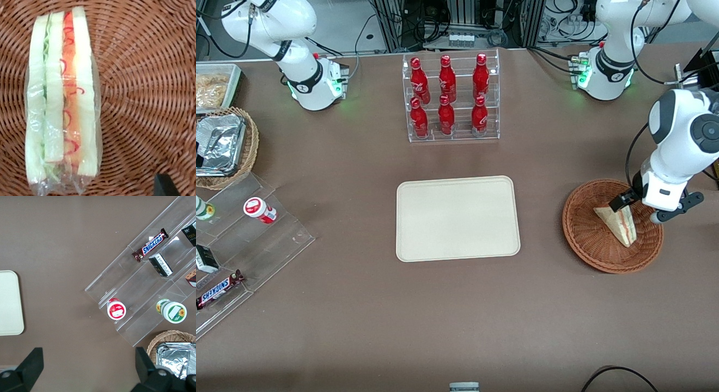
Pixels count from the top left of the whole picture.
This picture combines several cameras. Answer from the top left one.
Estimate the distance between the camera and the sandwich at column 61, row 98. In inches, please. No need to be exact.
8 inches.
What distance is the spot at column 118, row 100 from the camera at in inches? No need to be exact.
12 inches.
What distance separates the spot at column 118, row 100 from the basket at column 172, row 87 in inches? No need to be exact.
2 inches.
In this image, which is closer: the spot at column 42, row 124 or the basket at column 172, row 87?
The spot at column 42, row 124.
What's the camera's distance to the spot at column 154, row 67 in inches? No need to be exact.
11 inches.
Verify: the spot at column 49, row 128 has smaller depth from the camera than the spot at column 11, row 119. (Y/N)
Y.
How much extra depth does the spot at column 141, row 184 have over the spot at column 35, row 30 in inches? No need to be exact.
3 inches.
